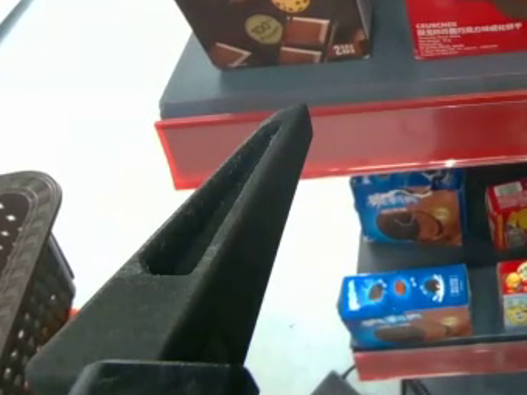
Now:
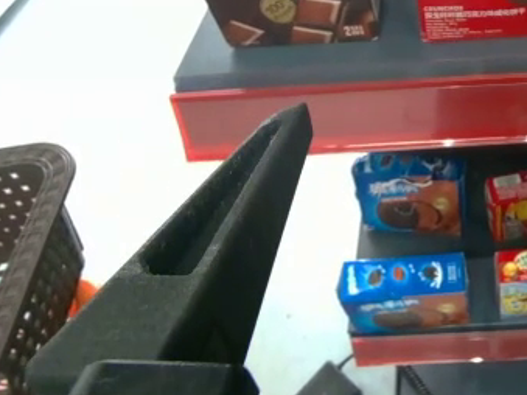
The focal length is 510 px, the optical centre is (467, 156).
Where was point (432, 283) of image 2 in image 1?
[435, 297]
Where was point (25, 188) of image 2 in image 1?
[11, 218]
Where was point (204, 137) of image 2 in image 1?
[192, 165]
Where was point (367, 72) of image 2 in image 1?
[359, 93]
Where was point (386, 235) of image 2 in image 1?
[386, 248]
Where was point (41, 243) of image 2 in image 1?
[26, 277]
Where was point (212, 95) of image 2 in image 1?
[199, 121]
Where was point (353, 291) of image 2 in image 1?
[354, 306]
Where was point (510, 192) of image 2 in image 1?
[511, 200]
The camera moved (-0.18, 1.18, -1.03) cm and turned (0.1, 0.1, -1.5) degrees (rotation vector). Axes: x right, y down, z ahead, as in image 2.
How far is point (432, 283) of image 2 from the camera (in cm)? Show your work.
Same point in image 1: (435, 297)
Lens distortion: small
With the camera's turn undone = (435, 297) rotated by (-0.1, -0.1, 1.5) degrees = (430, 297)
Disparity in y = 297 - 283 = 14 px
Pixels from centre = 297 - 156 = 141 px
Depth = (focal length × move down - pixels from centre × move ahead) / disparity = (510 × 1.18 - 141 × (-1.03)) / 14 = (601.8 - (-145.23)) / 14 = 747.03 / 14 = 53.4 cm
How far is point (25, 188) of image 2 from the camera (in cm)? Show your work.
Same point in image 1: (11, 218)
Lens distortion: too large to triangulate
Estimated depth ≈ 34.0 cm
